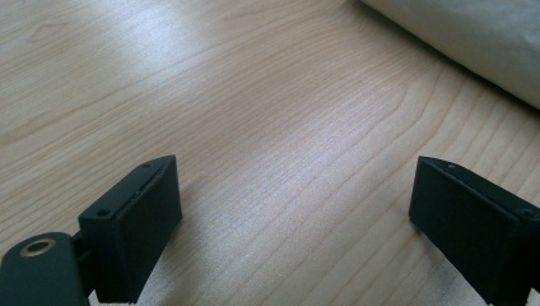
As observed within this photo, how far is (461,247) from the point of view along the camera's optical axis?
0.069 meters

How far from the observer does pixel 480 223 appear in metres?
0.063

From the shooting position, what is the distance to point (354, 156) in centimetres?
10.9

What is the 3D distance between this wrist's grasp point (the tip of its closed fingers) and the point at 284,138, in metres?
0.013

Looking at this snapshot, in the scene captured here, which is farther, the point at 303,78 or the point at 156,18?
the point at 156,18

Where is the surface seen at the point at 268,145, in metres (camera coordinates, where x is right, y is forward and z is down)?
(0.000, 0.112, -0.003)

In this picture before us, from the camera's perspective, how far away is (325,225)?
0.097 m

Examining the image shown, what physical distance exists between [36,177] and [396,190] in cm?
13.8

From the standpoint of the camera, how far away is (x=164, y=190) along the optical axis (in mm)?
76

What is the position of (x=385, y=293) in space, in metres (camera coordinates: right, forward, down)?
(0.037, 0.086, 0.045)

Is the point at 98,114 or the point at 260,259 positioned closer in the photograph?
the point at 260,259

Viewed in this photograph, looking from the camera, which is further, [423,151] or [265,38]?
[265,38]

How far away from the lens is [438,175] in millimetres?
74

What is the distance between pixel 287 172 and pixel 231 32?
3.34 inches

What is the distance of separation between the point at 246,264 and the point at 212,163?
40mm

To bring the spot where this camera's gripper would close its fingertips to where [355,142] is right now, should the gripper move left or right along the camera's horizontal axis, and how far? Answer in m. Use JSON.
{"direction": "right", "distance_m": 0.025}

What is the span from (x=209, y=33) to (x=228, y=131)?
2.47 inches

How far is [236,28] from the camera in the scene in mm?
146

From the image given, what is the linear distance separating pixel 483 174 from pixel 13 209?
177 millimetres

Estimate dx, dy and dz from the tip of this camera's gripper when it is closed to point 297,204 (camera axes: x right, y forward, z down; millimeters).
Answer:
(0, -12, 12)

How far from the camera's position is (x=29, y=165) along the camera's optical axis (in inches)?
4.29

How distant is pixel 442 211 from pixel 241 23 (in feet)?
0.422

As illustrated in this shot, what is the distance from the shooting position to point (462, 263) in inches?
2.74

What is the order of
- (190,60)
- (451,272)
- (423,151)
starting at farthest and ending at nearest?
1. (190,60)
2. (423,151)
3. (451,272)

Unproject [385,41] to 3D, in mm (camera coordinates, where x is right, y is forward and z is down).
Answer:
(59, 140, -57)

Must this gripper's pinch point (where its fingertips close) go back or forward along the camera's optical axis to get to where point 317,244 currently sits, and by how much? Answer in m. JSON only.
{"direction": "back", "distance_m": 0.019}

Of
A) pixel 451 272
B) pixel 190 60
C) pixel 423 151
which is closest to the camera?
pixel 451 272
